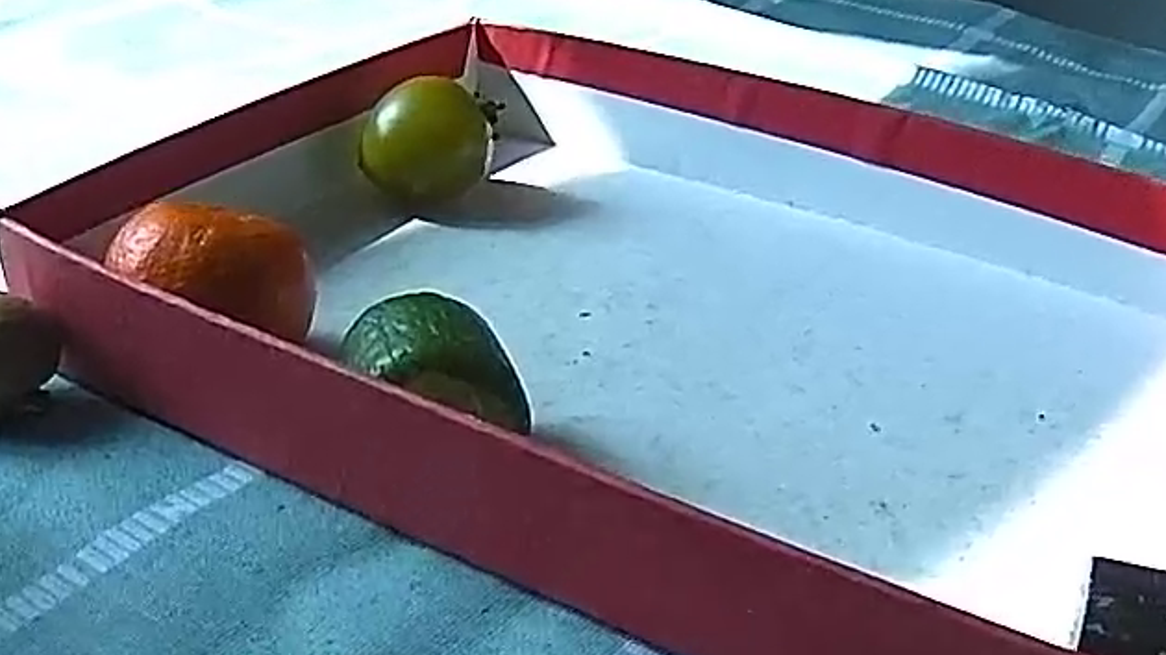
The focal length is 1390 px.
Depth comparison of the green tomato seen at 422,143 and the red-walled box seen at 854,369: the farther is the green tomato.
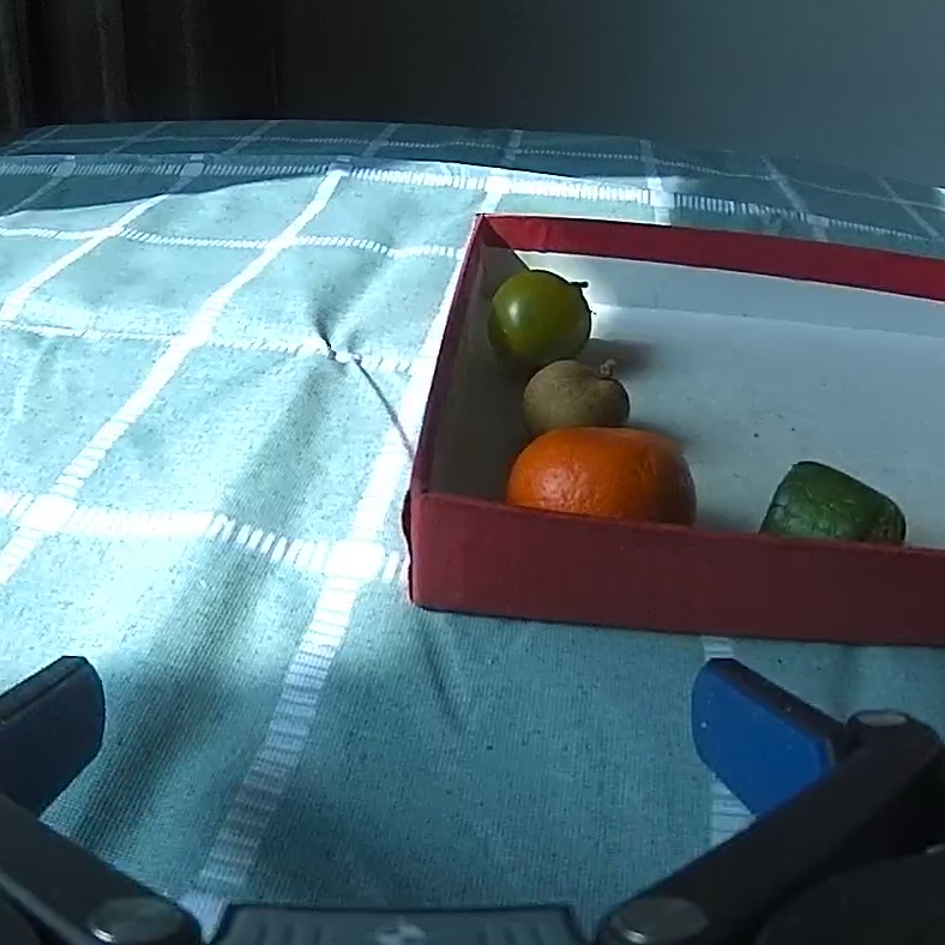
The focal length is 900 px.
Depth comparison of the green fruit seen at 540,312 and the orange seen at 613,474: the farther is the green fruit.
